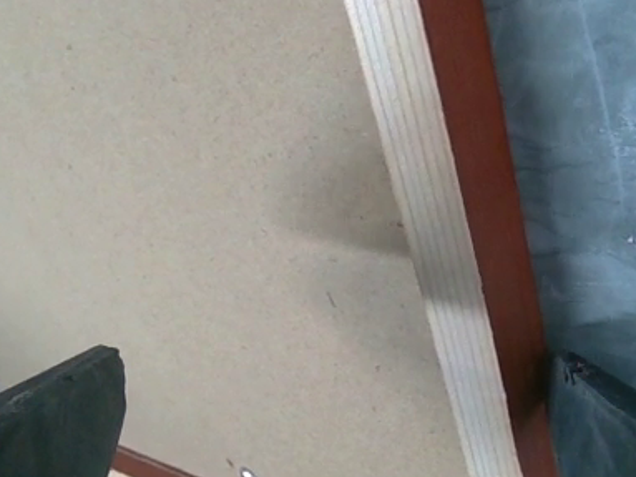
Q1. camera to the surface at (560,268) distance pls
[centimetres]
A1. 13.7 centimetres

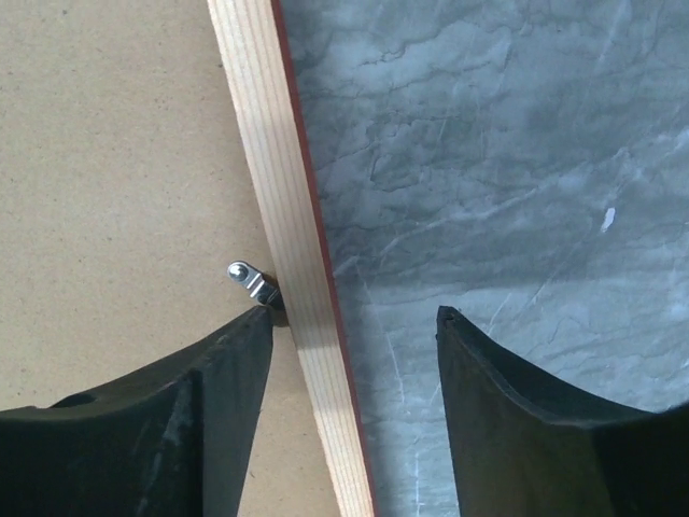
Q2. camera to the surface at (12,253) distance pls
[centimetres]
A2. 14.3 centimetres

